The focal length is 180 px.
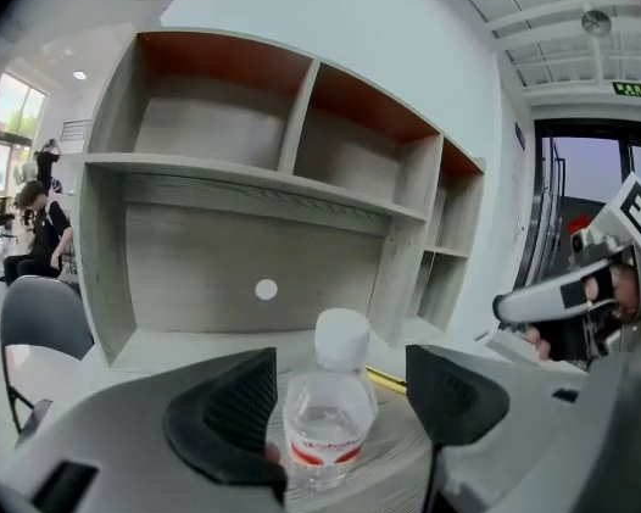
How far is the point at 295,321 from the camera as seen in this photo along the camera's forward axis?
457mm

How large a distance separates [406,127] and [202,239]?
1.657 ft

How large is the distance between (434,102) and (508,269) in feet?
4.95

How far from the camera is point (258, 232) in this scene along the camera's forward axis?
37.9 centimetres

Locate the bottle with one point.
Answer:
(325, 418)

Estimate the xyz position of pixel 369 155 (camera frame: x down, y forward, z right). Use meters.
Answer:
(-0.257, 0.420, 0.119)

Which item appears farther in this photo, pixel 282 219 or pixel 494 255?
pixel 494 255

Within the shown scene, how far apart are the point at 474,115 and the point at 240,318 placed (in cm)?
116.3

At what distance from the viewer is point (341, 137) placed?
38.7 centimetres

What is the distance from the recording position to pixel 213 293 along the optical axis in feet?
1.22

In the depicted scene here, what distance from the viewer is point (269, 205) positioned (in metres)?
0.36

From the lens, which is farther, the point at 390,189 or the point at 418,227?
the point at 390,189

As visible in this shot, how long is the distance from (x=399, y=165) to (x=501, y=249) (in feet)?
3.78

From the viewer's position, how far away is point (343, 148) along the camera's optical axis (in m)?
0.39

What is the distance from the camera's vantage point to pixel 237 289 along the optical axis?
389 mm

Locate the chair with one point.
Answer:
(32,325)

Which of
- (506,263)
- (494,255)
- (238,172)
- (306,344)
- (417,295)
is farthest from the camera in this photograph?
(506,263)

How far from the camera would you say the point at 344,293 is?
19.27 inches

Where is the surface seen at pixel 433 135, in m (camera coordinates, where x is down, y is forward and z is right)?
(-0.290, 0.339, 0.256)
